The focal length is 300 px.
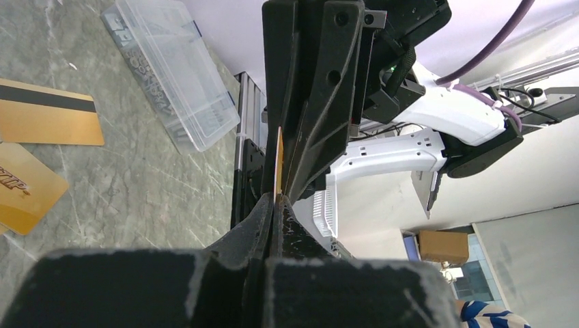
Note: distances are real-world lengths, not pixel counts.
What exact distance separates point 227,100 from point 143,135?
0.535ft

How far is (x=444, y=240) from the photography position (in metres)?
2.304

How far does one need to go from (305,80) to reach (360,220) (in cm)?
209.3

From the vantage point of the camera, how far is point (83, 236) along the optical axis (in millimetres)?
259

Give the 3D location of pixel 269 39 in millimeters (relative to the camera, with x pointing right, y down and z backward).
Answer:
(-12, -78, -182)

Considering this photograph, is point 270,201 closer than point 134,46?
Yes

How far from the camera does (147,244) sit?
31.5 cm

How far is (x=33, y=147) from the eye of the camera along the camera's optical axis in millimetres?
243

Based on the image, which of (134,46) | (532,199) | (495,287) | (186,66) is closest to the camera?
(134,46)

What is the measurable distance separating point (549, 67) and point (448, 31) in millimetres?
262

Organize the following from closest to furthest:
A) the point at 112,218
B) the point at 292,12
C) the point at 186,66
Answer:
the point at 292,12 → the point at 112,218 → the point at 186,66

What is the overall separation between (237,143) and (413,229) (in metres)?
2.232

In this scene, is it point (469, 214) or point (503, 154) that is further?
point (469, 214)

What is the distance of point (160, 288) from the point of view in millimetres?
31

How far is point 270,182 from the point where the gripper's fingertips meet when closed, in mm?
26

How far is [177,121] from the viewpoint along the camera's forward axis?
388 millimetres

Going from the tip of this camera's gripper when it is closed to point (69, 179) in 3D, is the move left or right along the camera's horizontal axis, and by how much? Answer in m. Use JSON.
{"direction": "left", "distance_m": 0.190}

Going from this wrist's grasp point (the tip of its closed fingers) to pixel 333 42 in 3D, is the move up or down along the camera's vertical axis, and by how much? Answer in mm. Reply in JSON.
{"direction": "up", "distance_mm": 89}

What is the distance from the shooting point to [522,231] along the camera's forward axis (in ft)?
7.591

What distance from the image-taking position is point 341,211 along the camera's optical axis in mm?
1976

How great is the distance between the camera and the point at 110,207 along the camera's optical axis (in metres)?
0.290

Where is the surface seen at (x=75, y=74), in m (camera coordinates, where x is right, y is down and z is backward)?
(-0.217, -0.092, -0.296)

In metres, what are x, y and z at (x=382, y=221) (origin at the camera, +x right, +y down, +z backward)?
(0.694, 0.411, -2.190)

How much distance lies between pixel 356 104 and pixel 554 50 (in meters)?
0.897

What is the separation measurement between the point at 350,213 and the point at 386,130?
1394 millimetres

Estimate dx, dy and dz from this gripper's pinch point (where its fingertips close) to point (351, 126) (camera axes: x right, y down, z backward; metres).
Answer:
(0.052, -0.046, -0.069)
